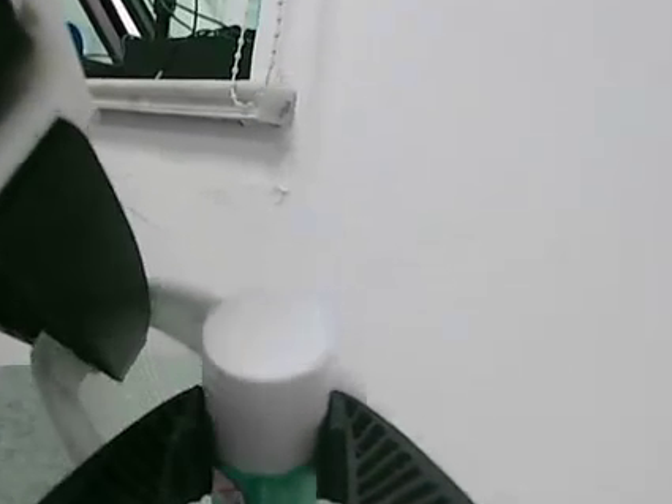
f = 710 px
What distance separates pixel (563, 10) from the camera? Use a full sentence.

The z-distance from the camera to pixel (563, 10) is 0.440m.

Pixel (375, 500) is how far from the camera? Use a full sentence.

The distance from the camera to pixel (375, 500) is 0.098m.

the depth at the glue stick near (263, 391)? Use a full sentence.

The z-distance from the camera to the glue stick near (263, 391) is 0.111m.

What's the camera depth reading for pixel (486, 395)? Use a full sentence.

From the lens, pixel (486, 395) is about 0.494m away.

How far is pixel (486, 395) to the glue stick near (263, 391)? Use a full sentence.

Taking depth into account, pixel (486, 395) and the glue stick near (263, 391) are 0.408m apart.

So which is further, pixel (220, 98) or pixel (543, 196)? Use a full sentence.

In this photo, of pixel (220, 98) and pixel (543, 196), the more distant one is pixel (220, 98).

